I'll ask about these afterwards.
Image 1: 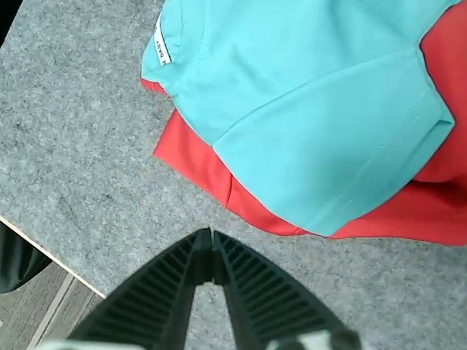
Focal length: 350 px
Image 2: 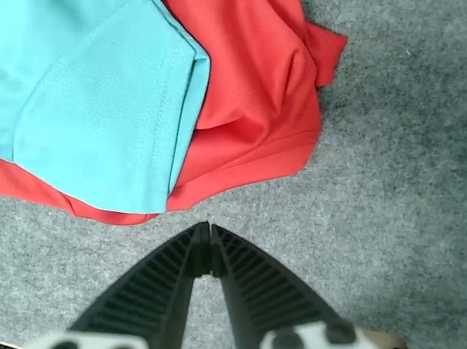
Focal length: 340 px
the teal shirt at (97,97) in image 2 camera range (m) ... 0.175
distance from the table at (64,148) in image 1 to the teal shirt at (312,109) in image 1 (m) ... 0.222
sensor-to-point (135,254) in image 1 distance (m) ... 0.297
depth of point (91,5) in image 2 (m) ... 0.170
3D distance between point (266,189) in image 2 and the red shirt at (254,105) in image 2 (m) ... 0.084
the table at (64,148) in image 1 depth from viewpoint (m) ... 0.307
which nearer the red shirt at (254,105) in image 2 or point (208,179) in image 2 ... red shirt at (254,105) in image 2
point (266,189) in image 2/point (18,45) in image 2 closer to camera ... point (18,45) in image 2
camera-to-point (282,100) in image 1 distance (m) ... 0.201
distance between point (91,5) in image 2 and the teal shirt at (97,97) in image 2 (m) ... 0.045
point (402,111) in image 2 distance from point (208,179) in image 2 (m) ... 0.133
